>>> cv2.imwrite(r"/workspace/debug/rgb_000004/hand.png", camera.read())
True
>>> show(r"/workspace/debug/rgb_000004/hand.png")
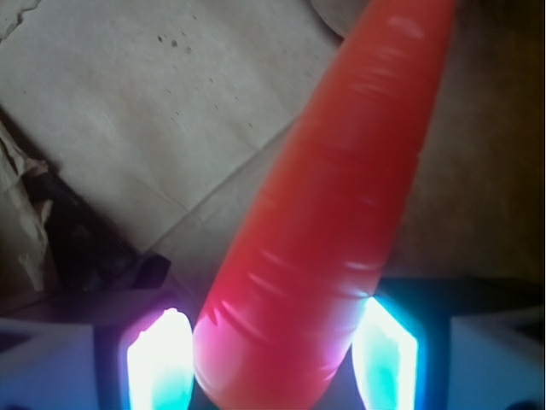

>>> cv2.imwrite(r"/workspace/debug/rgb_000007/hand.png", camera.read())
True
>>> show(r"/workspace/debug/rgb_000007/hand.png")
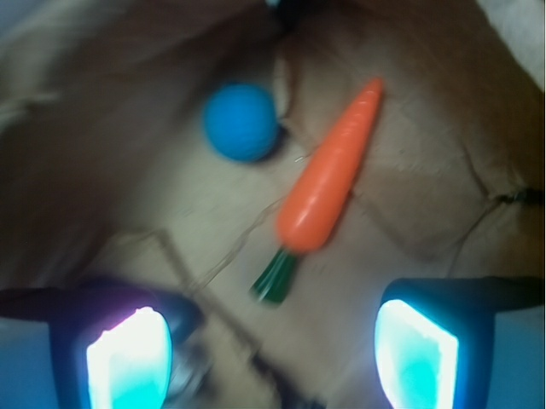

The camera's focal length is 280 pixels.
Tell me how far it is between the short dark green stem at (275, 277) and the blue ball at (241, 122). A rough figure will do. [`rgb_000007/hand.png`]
8 centimetres
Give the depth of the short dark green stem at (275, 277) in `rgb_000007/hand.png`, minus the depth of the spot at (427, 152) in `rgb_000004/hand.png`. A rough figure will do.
5 centimetres
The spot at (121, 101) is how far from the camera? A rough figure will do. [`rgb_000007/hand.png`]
13 centimetres
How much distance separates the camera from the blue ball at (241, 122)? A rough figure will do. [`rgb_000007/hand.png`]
13 centimetres
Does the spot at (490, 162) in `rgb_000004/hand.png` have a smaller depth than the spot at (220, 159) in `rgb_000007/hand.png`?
yep
